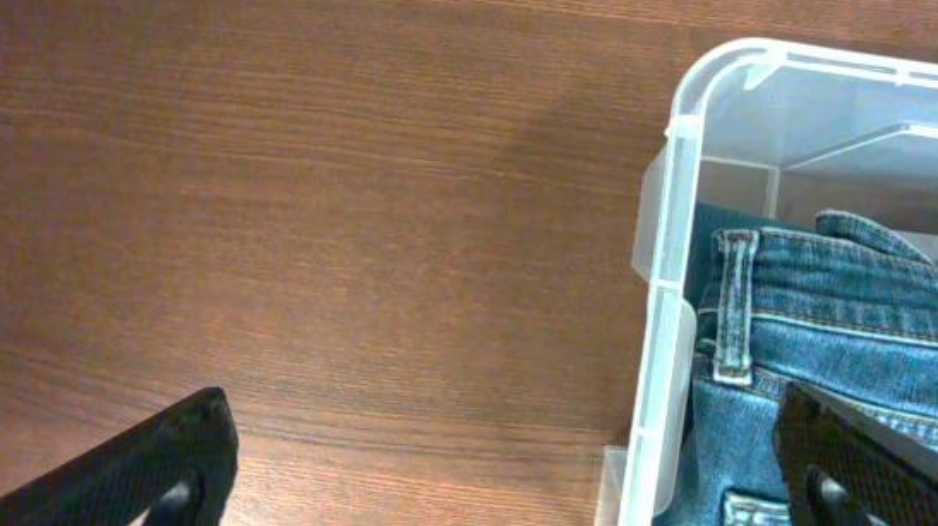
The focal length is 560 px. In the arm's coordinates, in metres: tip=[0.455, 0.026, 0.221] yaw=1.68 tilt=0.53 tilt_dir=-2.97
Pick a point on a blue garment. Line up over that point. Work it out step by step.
Blue garment: pixel (834, 310)
Going straight down, the gripper lands at: (518, 306)
Error right in the image ~ 0.124 m
Error up in the image ~ 0.009 m
Image right, in the arm's axes = (cos(yaw), sin(yaw)) = (cos(1.68), sin(1.68)) = (-0.109, 0.994)
Image up, in the arm's axes = (-sin(yaw), cos(yaw)) = (-0.994, -0.109)
Move = error right * image right + error up * image up = 0.124 * (-0.109, 0.994) + 0.009 * (-0.994, -0.109) = (-0.022, 0.122) m
New position = tip + move = (0.455, 0.026) + (-0.022, 0.122) = (0.433, 0.148) m
Distance to move = sqrt((-0.022)**2 + 0.122**2) = 0.124 m
Lined up to begin with (within 0.02 m)? 0.124 >= 0.02, so no
